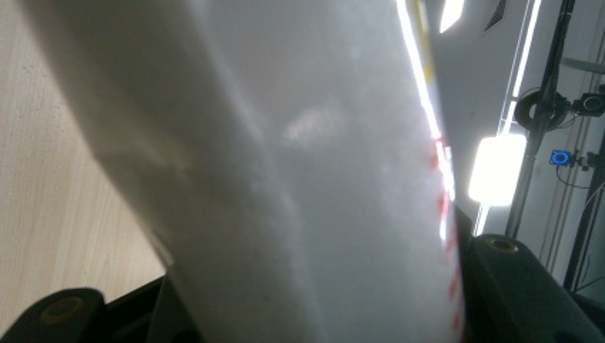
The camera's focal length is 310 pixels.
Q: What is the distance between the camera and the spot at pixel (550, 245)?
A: ~1.986 m
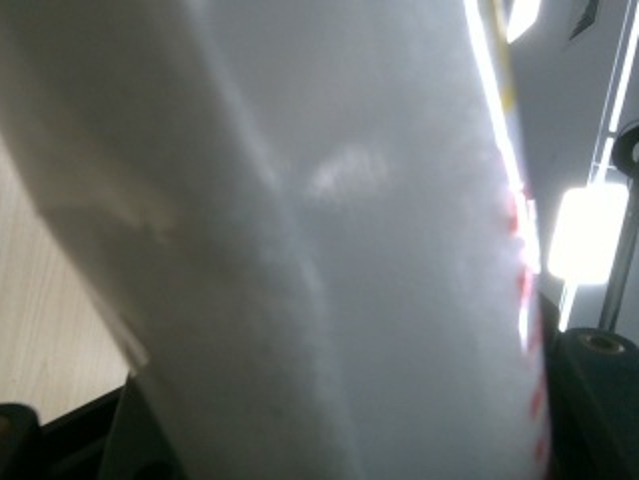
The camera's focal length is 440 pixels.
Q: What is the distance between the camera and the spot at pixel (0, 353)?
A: ~0.235 m
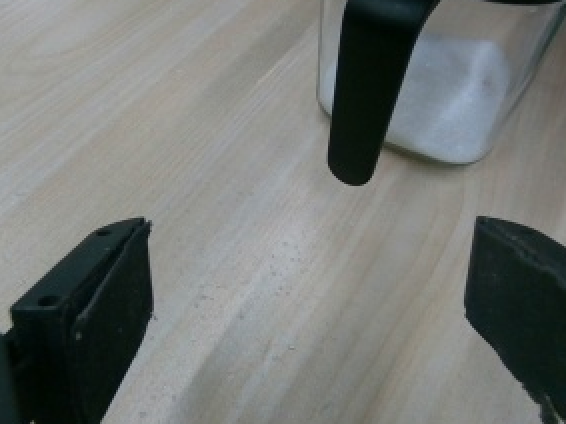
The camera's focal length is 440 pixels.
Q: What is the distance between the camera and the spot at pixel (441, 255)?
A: ~0.148 m
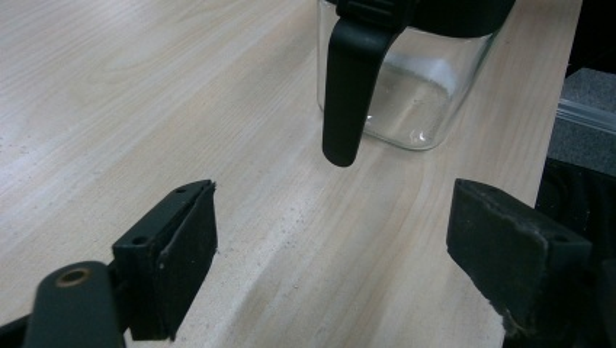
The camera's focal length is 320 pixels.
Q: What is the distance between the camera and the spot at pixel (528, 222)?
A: ~0.071 m
